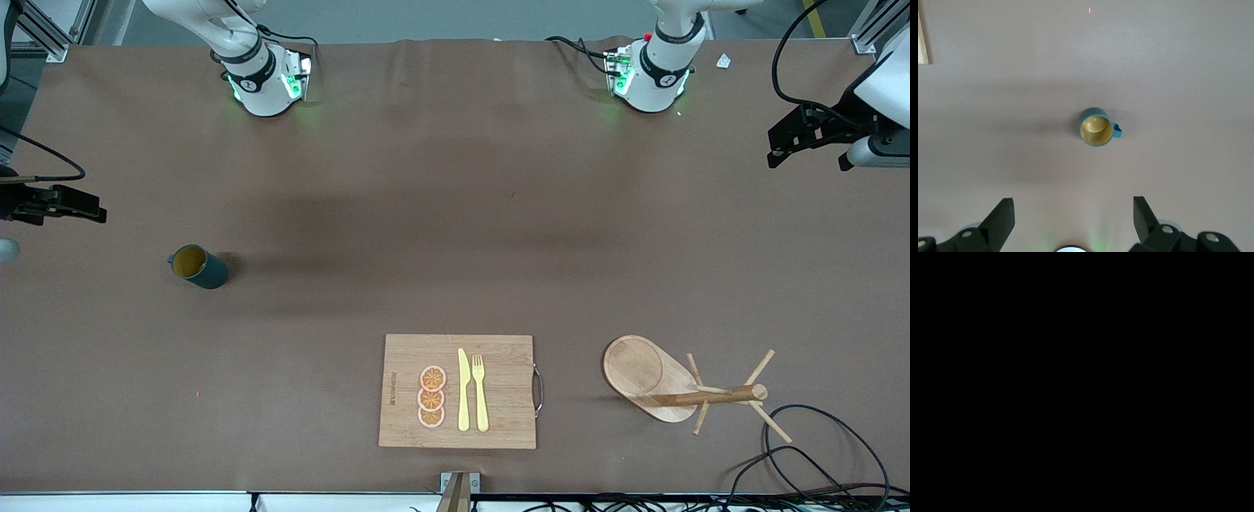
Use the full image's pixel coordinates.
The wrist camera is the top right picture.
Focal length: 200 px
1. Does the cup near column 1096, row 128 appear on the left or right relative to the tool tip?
Going by the photo, right.
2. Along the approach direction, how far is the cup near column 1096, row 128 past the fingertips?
Approx. 41.3 cm.
